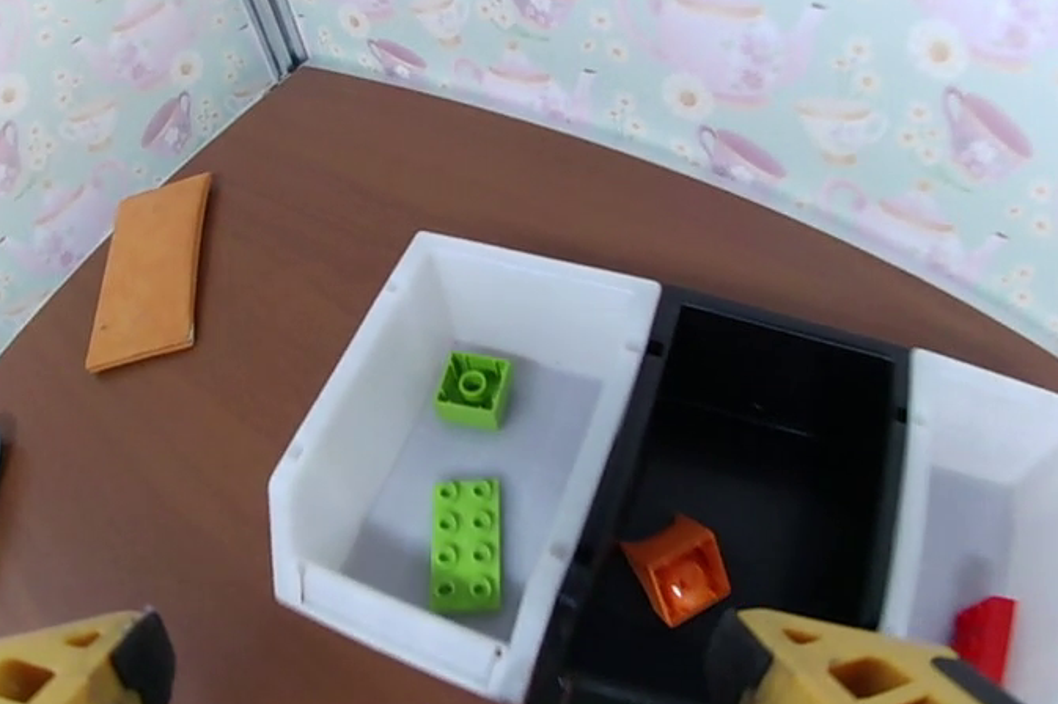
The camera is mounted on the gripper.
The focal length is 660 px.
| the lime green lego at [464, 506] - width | 3.1 centimetres. |
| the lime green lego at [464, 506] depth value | 30.0 centimetres. |
